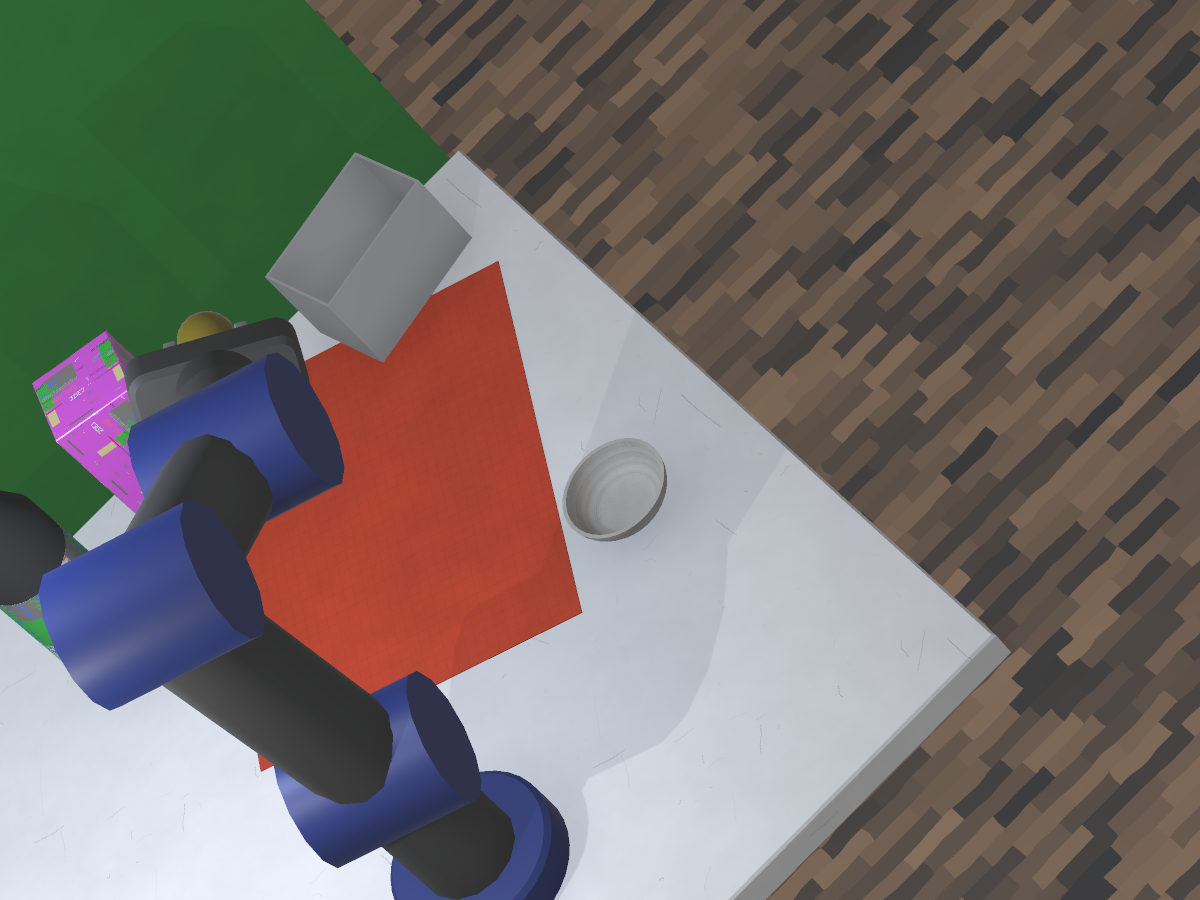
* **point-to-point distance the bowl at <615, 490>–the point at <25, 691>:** 0.52 m
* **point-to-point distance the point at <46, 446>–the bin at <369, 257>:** 0.61 m
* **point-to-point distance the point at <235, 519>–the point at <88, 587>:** 0.12 m
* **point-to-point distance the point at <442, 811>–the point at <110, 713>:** 0.49 m
